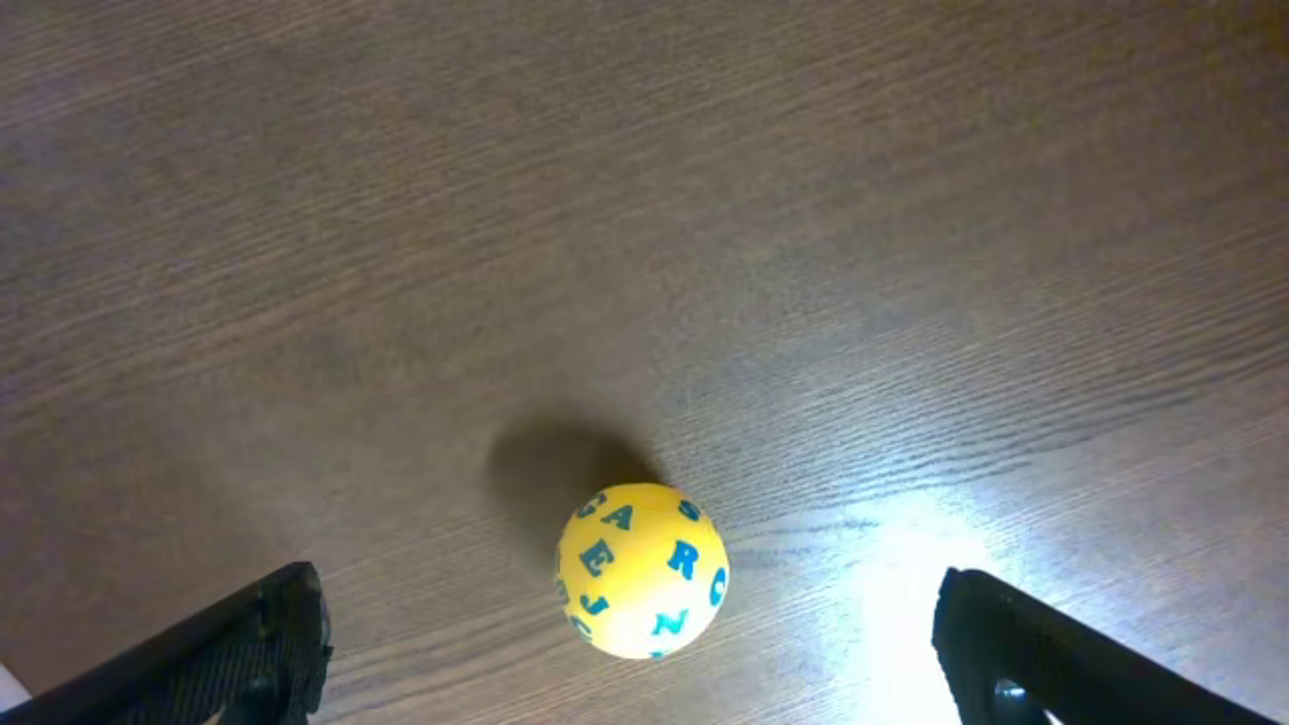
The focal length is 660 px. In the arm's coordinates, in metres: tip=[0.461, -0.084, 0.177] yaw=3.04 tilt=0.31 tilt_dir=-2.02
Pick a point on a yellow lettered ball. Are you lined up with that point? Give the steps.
Yellow lettered ball: at (641, 562)
Where the gripper would land: (593, 385)
Offset right in the picture ≈ 0.014 m
Offset up in the picture ≈ -0.053 m
Picture right, in the arm's axes = (cos(yaw), sin(yaw)) = (cos(3.04), sin(3.04)) = (-0.995, 0.101)
Picture up, in the arm's axes = (-sin(yaw), cos(yaw)) = (-0.101, -0.995)
Move = offset right × picture right + offset up × picture up = 0.014 × (-0.995, 0.101) + (-0.053) × (-0.101, -0.995) = (-0.009, 0.054) m
Target = tip + move = (0.461, -0.084) + (-0.009, 0.054) = (0.452, -0.030) m
Distance to move = √((-0.009)² + 0.054²) = 0.055 m
Lined up (within 0.02 m)? 0.055 ≥ 0.02, so no
